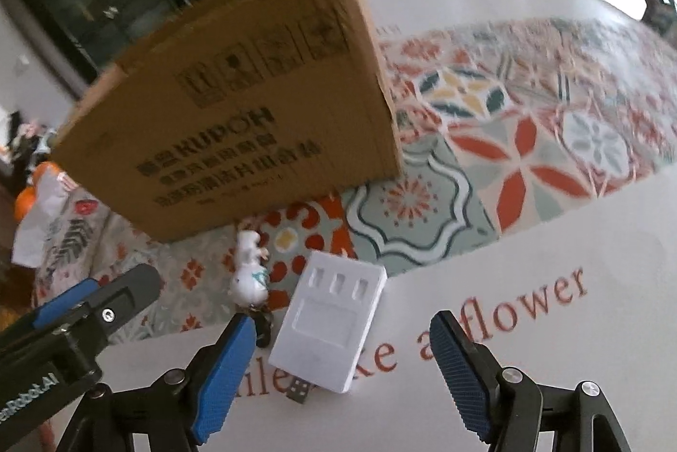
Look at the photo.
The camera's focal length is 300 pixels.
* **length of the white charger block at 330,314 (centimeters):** 7.3
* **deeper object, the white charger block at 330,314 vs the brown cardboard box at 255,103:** white charger block
